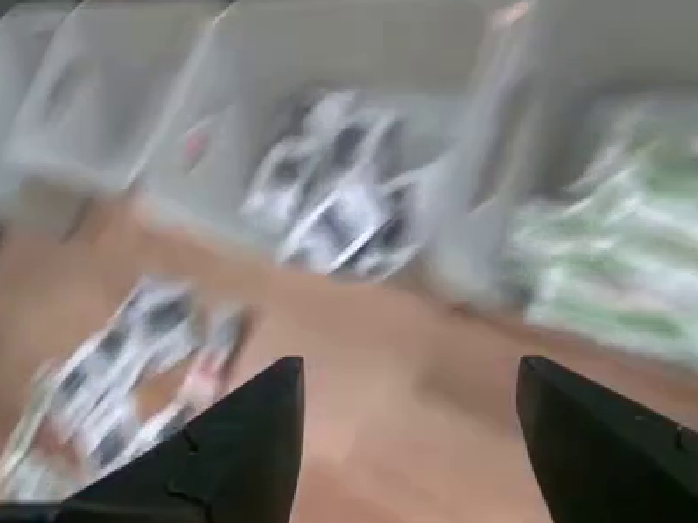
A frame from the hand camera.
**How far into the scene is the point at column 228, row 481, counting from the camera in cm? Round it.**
approximately 6 centimeters

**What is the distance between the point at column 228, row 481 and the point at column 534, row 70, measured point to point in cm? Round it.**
approximately 22 centimeters

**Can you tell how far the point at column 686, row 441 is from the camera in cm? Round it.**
approximately 7 centimeters

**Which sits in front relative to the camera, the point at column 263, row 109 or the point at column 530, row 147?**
the point at column 530, row 147

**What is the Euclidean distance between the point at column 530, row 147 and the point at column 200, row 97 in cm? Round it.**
approximately 20 centimeters

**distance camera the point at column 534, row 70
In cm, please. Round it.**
approximately 24 centimeters

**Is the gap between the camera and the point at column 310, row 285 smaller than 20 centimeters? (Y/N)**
N

